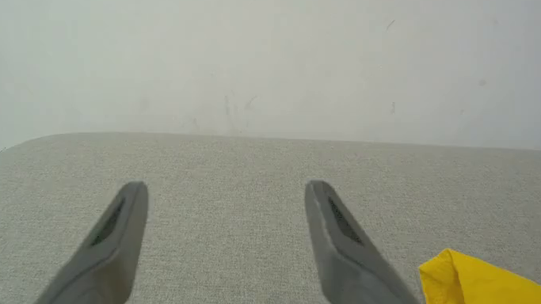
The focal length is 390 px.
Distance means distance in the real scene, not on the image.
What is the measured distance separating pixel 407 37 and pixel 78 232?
1.645ft

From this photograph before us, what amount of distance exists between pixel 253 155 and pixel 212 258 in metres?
0.168

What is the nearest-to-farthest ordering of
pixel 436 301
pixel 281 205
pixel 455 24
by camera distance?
pixel 436 301, pixel 281 205, pixel 455 24

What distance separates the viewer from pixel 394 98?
0.631 metres

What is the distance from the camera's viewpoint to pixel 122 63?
0.616 metres

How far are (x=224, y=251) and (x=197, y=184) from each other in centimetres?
10.3

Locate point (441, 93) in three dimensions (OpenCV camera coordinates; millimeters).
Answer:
(264, -92, 624)

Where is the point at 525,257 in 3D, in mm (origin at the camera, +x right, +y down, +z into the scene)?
(182, 76, 293)

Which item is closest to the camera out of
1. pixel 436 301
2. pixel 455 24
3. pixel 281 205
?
pixel 436 301

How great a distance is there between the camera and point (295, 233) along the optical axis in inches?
12.28

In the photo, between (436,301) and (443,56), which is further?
(443,56)

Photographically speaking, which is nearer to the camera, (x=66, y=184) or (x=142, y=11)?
(x=66, y=184)

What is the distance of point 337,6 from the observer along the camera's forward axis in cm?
55.6

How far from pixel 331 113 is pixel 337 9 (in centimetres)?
16.8

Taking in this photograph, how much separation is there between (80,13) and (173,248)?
454 millimetres

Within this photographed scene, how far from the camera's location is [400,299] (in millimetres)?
68

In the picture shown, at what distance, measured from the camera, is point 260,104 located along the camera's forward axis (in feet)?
2.119

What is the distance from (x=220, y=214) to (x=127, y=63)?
395 mm

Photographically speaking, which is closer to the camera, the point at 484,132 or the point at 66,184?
the point at 66,184

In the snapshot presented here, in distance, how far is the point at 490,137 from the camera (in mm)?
663

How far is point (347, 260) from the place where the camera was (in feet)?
0.249

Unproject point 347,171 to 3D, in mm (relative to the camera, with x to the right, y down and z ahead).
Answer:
(77, 19, 406)

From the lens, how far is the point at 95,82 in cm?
63.6
